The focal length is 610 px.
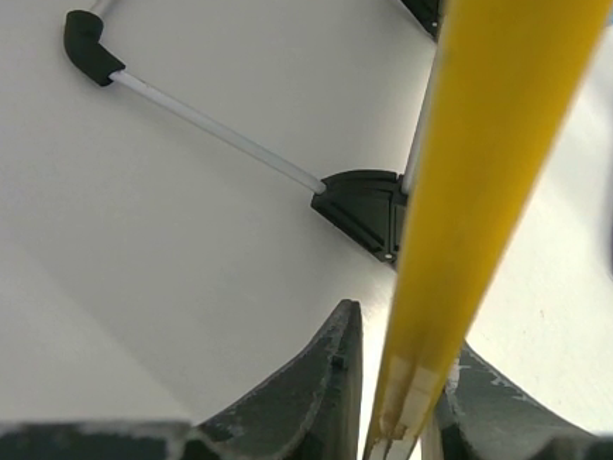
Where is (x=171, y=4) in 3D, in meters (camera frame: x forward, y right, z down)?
(0.240, -0.050, -0.085)

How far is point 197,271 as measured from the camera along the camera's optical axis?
0.684ft

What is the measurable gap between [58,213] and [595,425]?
277 mm

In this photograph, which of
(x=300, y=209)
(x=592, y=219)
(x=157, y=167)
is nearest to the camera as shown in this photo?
(x=157, y=167)

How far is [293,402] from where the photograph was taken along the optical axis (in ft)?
0.274

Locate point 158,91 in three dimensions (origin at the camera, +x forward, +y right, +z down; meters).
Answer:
(0.221, -0.051, -0.048)

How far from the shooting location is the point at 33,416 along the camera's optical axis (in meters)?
0.168

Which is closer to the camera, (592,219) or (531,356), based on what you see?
(531,356)

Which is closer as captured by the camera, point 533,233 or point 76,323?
point 76,323

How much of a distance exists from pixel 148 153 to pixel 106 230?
3.2 cm

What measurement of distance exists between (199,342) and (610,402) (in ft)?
0.808

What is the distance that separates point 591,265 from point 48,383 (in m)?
0.310

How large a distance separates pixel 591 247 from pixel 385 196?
212 millimetres

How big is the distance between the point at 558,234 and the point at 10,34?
0.955ft

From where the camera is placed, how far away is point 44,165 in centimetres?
19.2

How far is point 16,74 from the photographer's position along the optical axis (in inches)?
7.75

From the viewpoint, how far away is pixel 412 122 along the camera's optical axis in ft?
0.992

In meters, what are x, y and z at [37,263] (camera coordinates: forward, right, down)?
(0.182, -0.074, 0.009)

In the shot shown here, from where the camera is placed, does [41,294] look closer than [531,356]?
Yes

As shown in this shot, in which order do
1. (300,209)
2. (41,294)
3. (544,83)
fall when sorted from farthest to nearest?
(300,209), (41,294), (544,83)

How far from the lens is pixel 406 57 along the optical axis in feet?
1.042

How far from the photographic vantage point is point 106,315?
187 mm

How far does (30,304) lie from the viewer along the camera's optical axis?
0.177 meters
